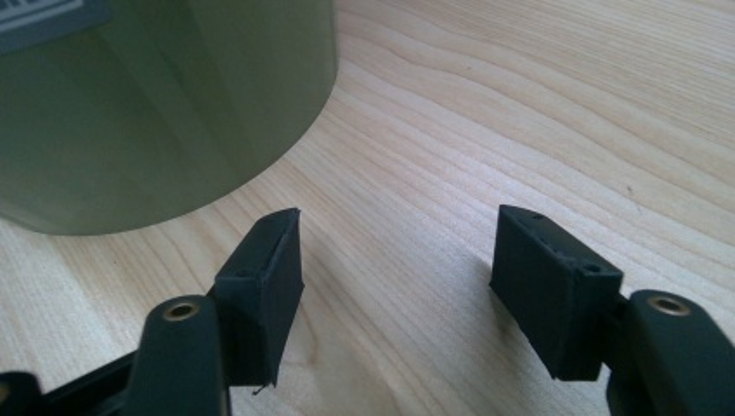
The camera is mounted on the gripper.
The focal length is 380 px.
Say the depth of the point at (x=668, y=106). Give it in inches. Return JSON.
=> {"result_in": 5.3}
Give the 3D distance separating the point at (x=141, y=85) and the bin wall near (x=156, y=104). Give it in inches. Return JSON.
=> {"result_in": 0.2}
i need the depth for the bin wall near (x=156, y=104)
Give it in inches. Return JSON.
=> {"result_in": 3.3}
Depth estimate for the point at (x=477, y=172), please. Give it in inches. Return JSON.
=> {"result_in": 5.0}
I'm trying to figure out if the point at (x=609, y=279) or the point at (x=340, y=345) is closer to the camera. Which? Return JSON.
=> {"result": "point at (x=609, y=279)"}
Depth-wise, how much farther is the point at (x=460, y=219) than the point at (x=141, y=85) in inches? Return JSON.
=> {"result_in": 1.6}
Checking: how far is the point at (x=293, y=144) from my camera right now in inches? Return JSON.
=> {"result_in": 5.5}
